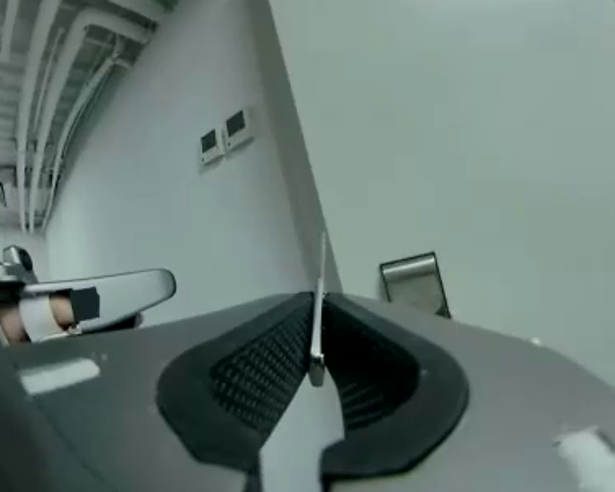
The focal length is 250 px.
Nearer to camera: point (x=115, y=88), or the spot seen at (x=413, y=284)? the spot seen at (x=413, y=284)
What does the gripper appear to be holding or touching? A thin, light-coloured strip
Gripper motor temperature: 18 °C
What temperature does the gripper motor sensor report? The gripper motor sensor reports 18 °C.
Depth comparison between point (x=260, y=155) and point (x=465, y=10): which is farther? point (x=260, y=155)
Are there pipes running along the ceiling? Yes
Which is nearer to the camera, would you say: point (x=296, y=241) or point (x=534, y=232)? point (x=534, y=232)
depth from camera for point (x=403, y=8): 226mm
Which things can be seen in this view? Black gripper pads, a thin strip, walls, two wall-mounted panels, ceiling pipes, a metallic rectangular piece, a pale rounded object at the left
